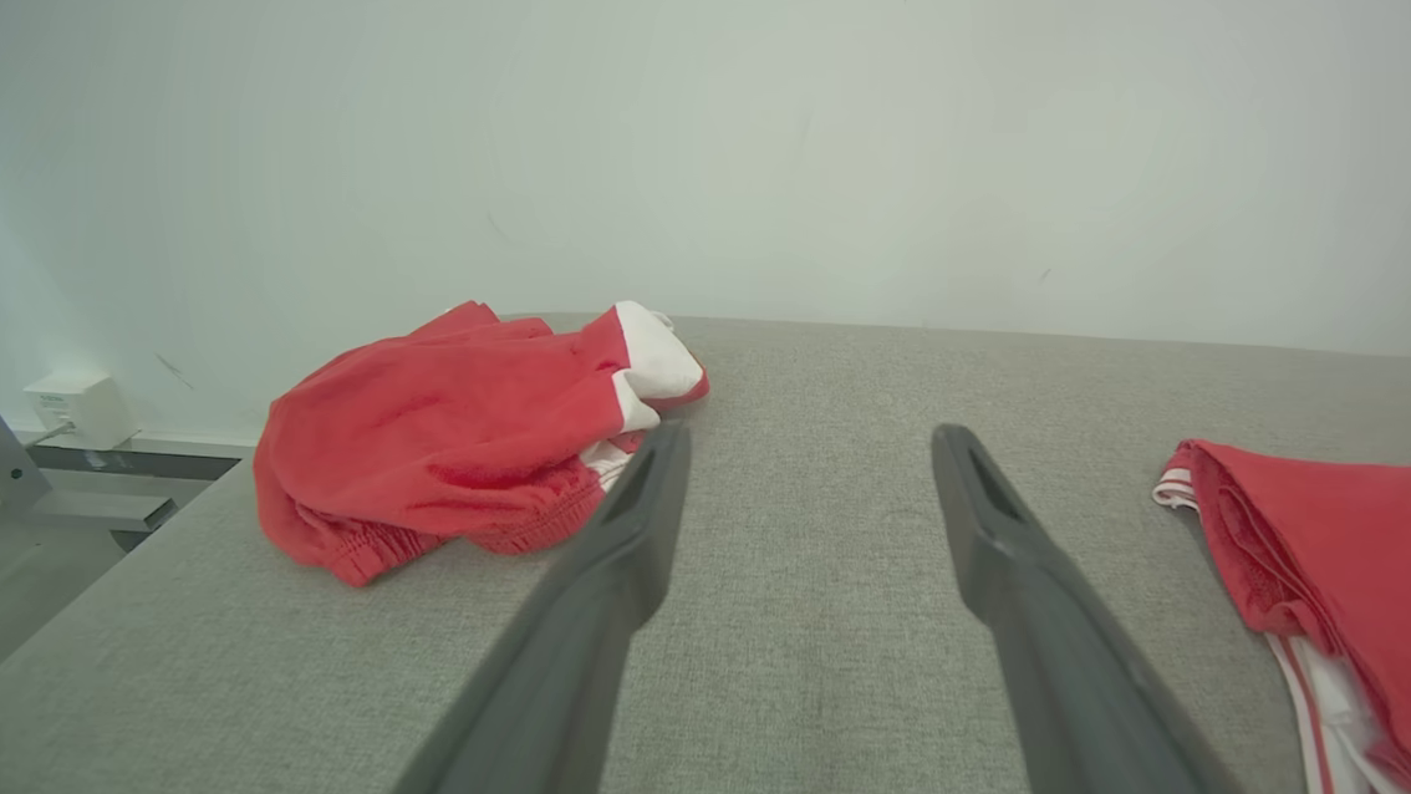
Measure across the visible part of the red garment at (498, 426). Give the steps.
True span ≈ 21.9 cm
Opposite edges: (255, 477), (707, 383)
Span in the image = √((707 − 255)² + (477 − 383)²) = 462 px
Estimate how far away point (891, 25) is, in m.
0.54
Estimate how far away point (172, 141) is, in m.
0.60
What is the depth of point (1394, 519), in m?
0.25
